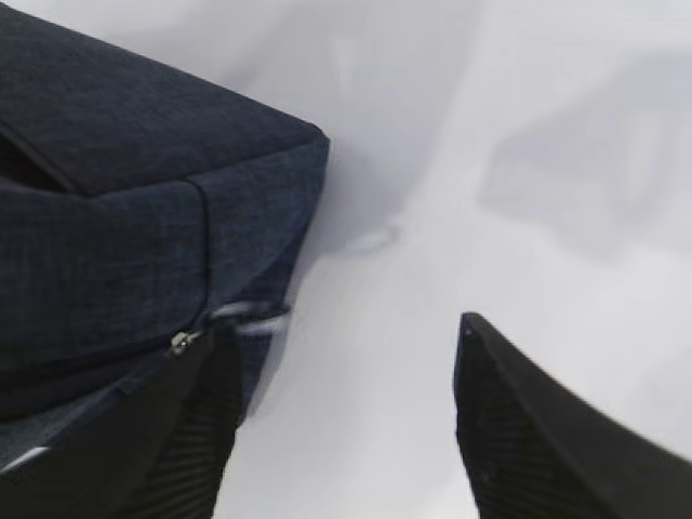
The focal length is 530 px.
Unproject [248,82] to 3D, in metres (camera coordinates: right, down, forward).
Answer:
(-0.049, -0.077, 0.261)

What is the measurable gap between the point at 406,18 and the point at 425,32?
1.2cm

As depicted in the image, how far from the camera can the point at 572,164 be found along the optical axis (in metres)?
0.192

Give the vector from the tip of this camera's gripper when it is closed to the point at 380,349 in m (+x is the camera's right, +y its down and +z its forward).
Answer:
(0.013, 0.017, 0.085)

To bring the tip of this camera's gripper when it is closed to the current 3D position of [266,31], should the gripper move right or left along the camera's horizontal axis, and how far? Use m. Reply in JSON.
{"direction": "left", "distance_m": 0.039}

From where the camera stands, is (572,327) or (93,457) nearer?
(93,457)

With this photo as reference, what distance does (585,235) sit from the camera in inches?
7.33

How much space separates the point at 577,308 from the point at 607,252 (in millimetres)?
22

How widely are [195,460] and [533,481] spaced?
0.054 meters

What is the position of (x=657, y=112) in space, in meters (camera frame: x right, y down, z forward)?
(0.107, -0.044, 0.185)

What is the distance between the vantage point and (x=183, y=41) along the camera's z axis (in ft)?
0.930

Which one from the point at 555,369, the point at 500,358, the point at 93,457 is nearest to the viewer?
the point at 93,457

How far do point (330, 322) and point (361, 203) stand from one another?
51mm

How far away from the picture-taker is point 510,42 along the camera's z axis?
209mm

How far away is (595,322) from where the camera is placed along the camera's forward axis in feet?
0.592

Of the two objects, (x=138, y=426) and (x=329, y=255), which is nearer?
(x=138, y=426)

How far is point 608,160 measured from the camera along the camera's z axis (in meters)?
0.188

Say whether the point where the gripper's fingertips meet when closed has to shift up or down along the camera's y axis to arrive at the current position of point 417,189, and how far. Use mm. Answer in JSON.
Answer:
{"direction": "up", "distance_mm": 46}

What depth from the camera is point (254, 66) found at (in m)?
0.261

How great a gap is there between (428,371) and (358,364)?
28mm

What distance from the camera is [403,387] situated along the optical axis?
0.201m

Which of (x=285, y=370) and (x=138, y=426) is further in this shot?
(x=285, y=370)

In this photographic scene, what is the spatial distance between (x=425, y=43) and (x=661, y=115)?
9.3cm

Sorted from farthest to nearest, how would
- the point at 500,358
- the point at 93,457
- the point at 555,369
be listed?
the point at 555,369 > the point at 500,358 > the point at 93,457

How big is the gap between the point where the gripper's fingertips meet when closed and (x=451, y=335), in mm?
86

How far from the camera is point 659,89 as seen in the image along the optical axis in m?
0.186

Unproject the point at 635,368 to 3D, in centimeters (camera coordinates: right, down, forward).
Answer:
(9.3, 4.2, 17.4)
